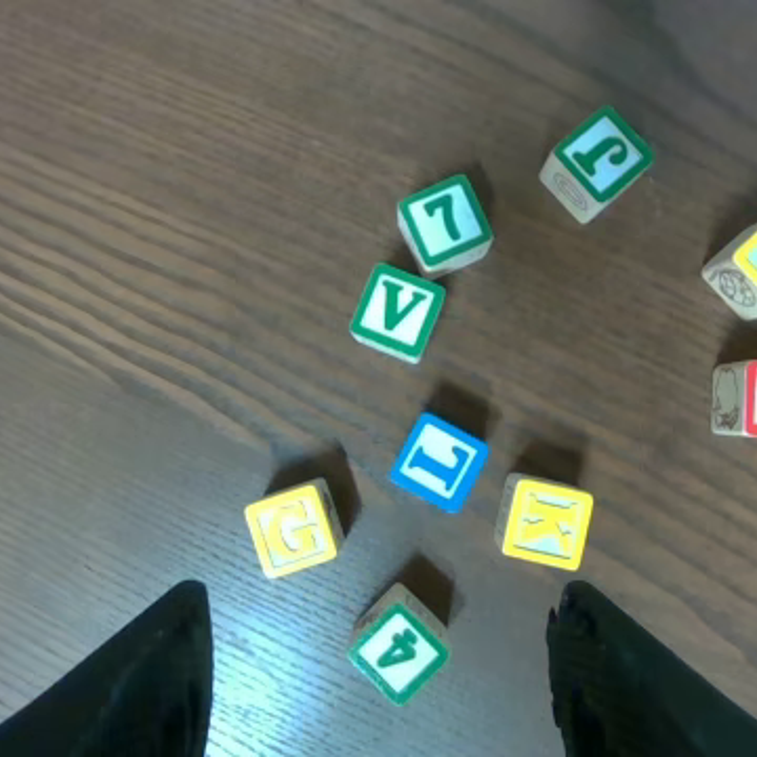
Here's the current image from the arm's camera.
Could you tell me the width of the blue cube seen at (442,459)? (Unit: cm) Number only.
3.1
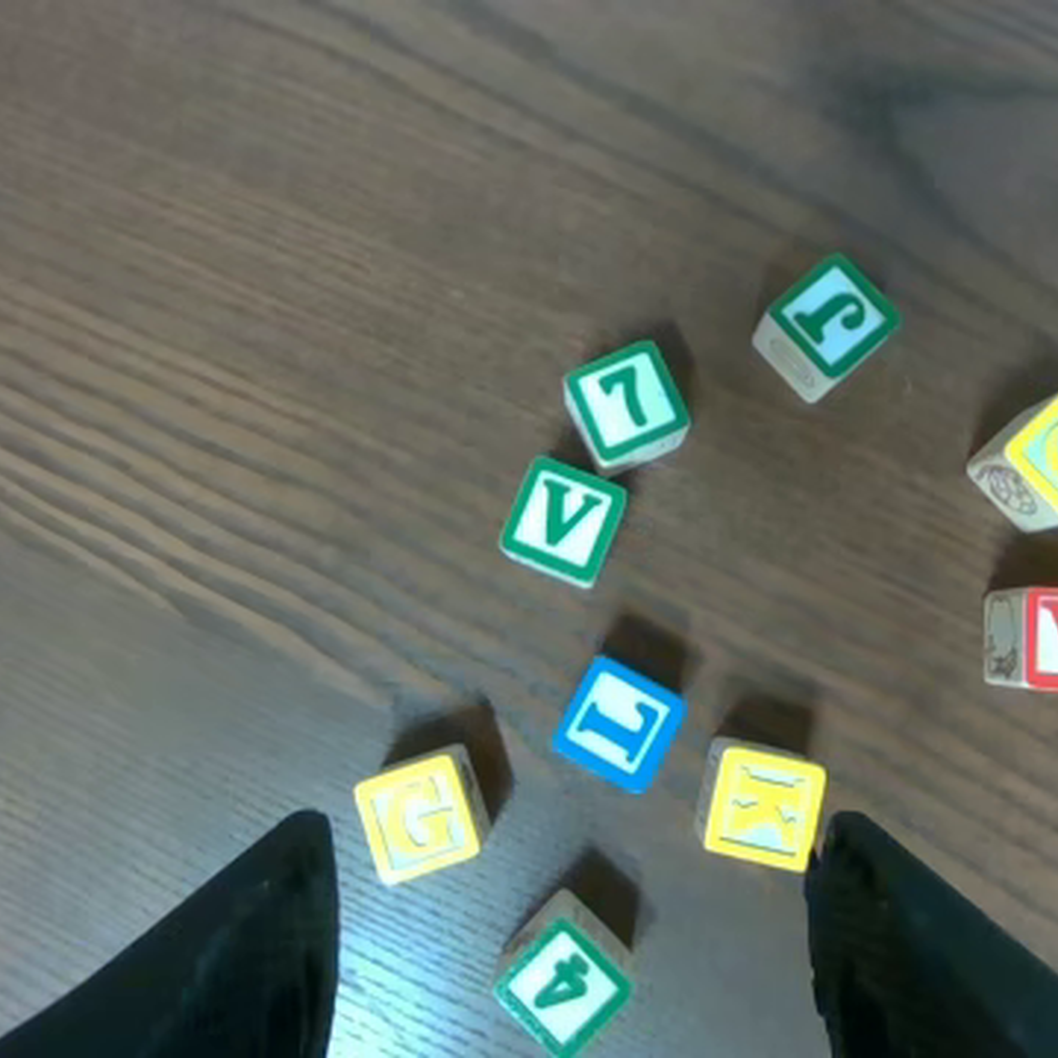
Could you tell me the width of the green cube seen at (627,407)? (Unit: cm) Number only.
3.1
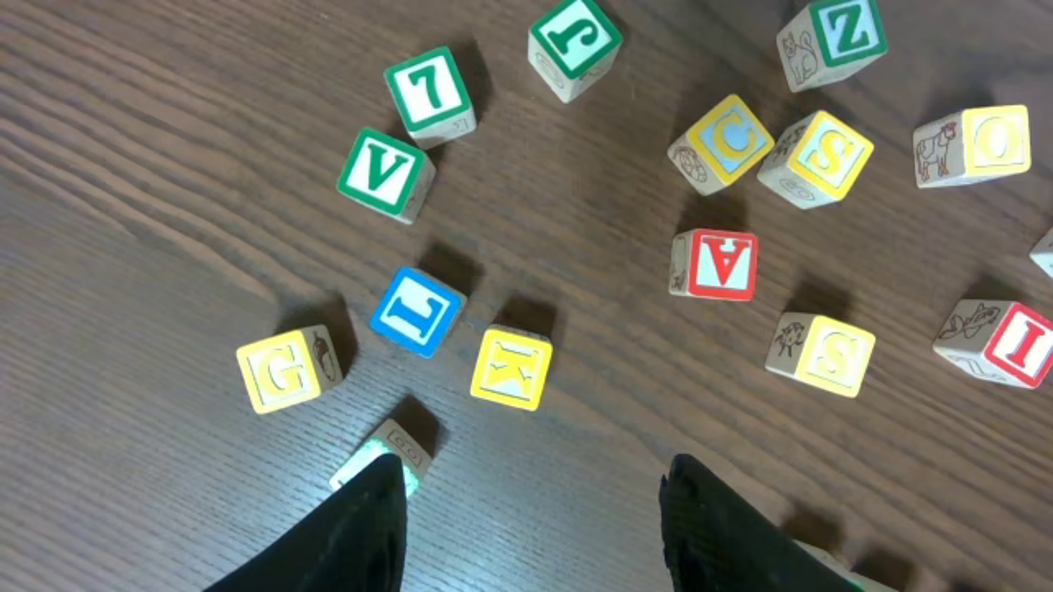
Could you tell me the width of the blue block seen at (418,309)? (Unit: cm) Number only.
3.1
